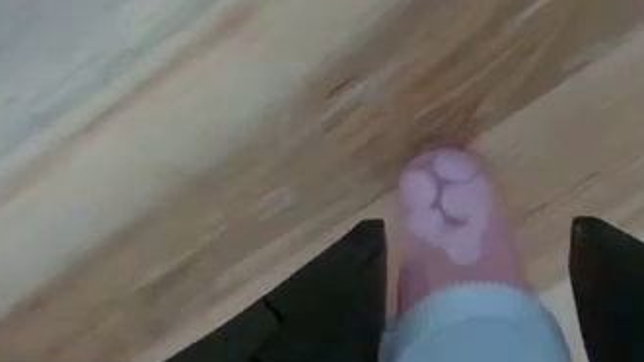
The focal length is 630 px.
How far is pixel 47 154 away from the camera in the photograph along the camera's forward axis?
150mm

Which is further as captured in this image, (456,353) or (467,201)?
(467,201)

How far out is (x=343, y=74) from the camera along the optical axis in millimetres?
133

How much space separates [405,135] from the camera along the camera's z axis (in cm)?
13.7

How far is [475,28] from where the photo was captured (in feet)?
0.41

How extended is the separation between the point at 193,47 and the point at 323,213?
4.6 centimetres

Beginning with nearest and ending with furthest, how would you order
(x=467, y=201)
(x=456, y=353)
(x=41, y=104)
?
(x=456, y=353)
(x=467, y=201)
(x=41, y=104)

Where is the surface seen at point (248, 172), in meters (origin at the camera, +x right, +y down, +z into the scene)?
(-0.016, -0.002, 0.146)

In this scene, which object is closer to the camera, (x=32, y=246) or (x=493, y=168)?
(x=493, y=168)

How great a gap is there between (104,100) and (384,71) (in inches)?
2.38

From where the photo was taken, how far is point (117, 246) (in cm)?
15.8

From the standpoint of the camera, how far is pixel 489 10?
0.403 feet

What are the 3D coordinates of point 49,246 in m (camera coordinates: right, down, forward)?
(-0.063, 0.015, 0.161)

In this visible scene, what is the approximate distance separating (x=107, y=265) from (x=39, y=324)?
0.03m

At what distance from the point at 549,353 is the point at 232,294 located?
91mm

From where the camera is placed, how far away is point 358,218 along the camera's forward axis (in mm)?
147

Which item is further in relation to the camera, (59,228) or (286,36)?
(59,228)

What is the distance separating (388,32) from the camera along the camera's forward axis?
127mm

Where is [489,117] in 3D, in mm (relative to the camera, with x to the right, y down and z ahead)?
(36, -14, 132)

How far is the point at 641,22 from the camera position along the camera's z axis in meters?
0.12

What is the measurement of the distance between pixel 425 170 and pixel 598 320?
51mm

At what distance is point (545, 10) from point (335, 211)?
6.4 cm

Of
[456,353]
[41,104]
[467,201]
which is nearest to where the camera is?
[456,353]
